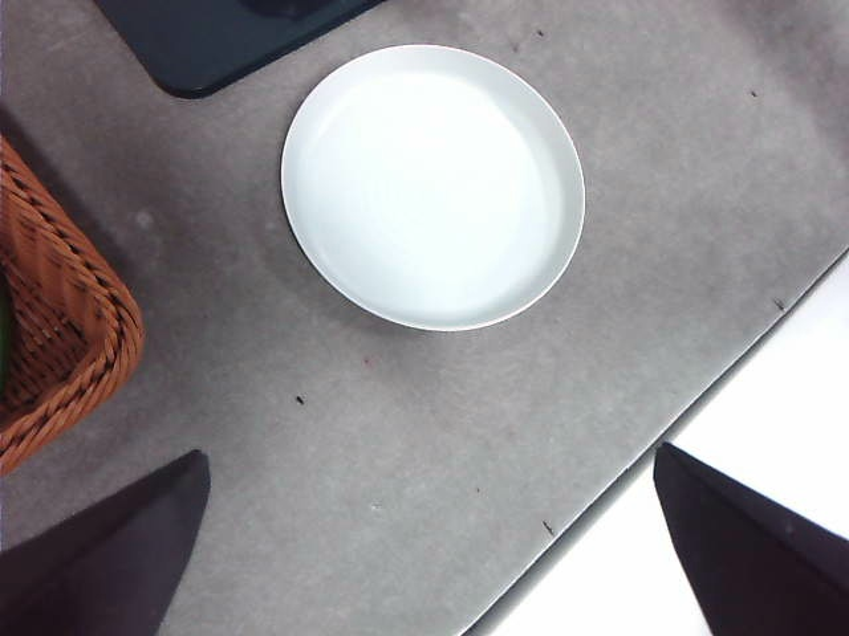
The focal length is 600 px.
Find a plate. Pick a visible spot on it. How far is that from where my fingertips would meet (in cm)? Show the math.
Where the fingertips would meet: at (439, 463), depth ≈ 12.3 cm
Plate: at (431, 178), depth ≈ 38.2 cm
Forward = object depth - fingertip depth = 38.2 - 12.3 = 25.9 cm
Right of the fingertips ≈ -0.3 cm
Down from the fingertips ≈ -11.9 cm
Straight-line distance = sqrt(forward^2 + right^2 + down^2) = sqrt(25.9^2 + (-0.3)^2 + (-11.9)^2) = 28.5 cm
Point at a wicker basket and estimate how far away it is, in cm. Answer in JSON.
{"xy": [77, 337], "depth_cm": 31.6}
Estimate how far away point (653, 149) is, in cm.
42.2
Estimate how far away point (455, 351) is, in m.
0.362
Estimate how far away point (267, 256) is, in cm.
35.4
